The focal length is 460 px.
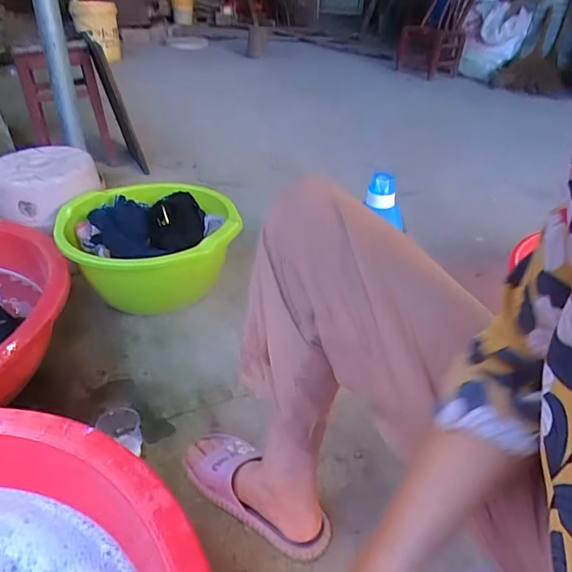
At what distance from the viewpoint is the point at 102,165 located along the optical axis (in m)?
1.647

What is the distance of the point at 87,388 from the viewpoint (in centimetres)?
87.0

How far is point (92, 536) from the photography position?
0.583m

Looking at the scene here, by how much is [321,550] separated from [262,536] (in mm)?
83

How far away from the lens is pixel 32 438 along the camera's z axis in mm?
582

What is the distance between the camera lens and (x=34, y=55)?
1345 millimetres

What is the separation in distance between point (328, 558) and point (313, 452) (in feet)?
0.526

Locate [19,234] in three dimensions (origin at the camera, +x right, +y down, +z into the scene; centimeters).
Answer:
(-57.9, -11.2, 101.0)

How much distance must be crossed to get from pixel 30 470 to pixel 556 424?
60.7cm

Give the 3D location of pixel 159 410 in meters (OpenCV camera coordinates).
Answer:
(-0.229, 0.226, 0.839)

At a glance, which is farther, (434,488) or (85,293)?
(85,293)

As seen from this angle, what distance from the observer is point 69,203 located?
1.047 metres

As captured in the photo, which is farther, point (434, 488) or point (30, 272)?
point (30, 272)

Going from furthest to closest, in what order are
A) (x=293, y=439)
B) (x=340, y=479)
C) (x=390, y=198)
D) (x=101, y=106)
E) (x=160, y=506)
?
(x=101, y=106) > (x=390, y=198) > (x=340, y=479) > (x=293, y=439) > (x=160, y=506)

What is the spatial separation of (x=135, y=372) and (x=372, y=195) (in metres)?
0.610

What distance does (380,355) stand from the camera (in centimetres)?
45.1

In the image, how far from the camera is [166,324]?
3.379 feet

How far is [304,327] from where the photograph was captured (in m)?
0.508

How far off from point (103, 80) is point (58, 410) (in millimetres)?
1007

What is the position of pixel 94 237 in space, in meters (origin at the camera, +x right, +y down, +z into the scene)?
(-0.419, -0.105, 1.017)

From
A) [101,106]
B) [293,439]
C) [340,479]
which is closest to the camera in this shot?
[293,439]

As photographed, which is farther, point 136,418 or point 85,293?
point 85,293

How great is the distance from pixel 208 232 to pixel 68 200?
342 millimetres
